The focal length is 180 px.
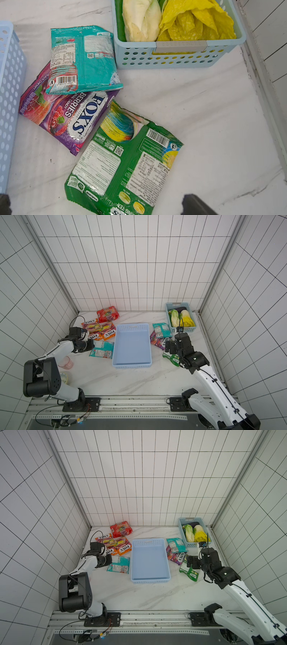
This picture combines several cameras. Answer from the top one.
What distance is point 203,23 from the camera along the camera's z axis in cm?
33.8

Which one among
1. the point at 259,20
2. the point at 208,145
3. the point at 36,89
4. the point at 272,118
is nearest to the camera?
the point at 36,89

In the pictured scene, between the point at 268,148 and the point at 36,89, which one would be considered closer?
the point at 36,89

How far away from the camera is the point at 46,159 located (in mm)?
273

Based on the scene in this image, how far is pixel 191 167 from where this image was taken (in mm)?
328

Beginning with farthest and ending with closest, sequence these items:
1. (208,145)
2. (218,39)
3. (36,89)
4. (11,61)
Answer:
1. (208,145)
2. (218,39)
3. (36,89)
4. (11,61)

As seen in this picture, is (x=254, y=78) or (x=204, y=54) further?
(x=254, y=78)

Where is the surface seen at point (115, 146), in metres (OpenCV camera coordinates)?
(-0.048, 0.060, 0.291)

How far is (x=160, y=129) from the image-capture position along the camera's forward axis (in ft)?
1.050

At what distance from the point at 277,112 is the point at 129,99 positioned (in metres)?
0.308

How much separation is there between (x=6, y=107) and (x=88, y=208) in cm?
19.3

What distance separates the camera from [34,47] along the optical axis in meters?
0.342

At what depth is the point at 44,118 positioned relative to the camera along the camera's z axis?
27.7cm

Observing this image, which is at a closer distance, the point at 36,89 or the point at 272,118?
the point at 36,89

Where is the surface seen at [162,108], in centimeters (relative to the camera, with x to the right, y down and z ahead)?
(3.0, 0.2, 35.5)

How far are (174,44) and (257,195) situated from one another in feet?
0.834

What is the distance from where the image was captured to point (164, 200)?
0.299 metres

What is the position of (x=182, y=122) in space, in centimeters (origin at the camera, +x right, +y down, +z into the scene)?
(6.4, 2.5, 35.4)

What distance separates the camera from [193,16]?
345 mm

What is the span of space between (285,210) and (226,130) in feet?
0.416

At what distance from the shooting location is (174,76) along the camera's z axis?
38.7cm

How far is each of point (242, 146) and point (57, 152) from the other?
0.316 meters

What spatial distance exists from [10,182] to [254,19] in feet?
2.094
